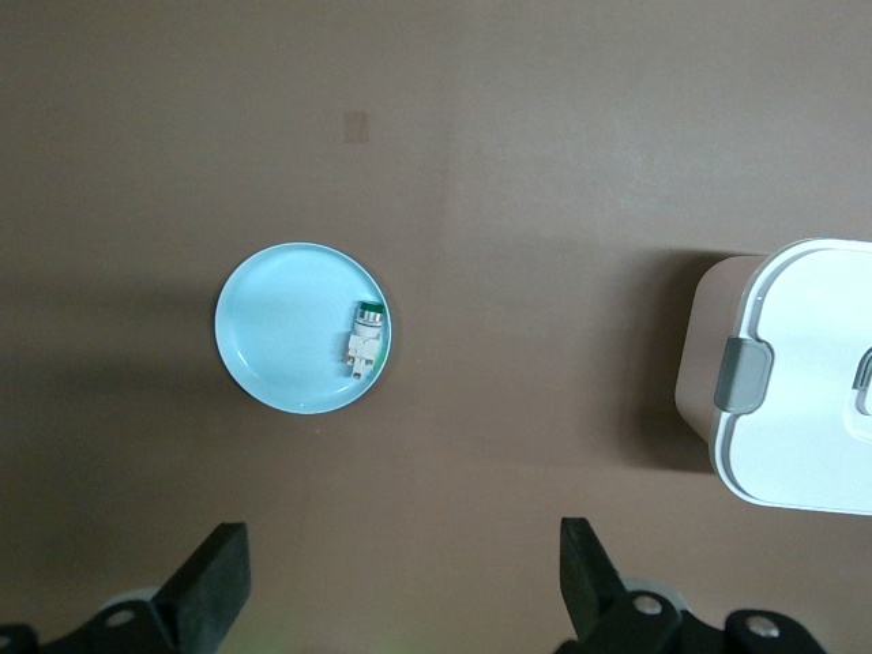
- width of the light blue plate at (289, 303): 19 cm
